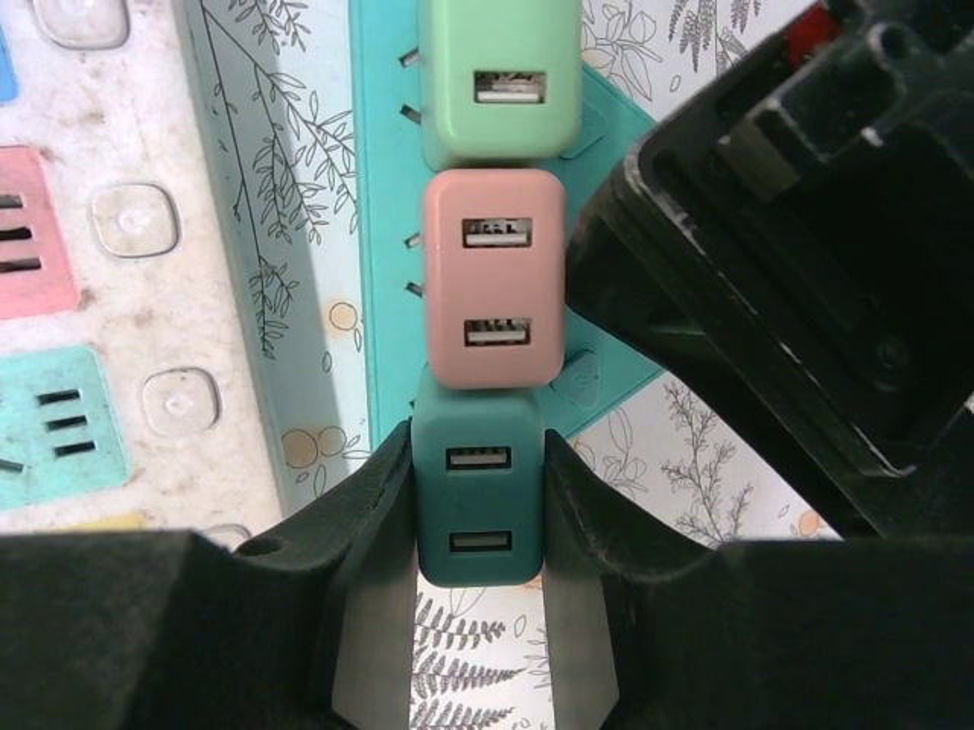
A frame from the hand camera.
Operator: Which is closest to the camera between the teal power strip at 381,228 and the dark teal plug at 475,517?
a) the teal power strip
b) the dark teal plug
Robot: b) the dark teal plug
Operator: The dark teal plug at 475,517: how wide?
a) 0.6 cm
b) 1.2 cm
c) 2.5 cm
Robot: c) 2.5 cm
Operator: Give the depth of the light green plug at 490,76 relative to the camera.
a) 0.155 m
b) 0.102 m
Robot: b) 0.102 m
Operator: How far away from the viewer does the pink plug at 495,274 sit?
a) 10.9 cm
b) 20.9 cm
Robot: a) 10.9 cm
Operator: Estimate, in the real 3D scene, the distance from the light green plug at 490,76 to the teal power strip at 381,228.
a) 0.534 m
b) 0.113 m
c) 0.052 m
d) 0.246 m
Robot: c) 0.052 m
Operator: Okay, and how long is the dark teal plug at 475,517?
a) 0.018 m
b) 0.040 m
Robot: b) 0.040 m
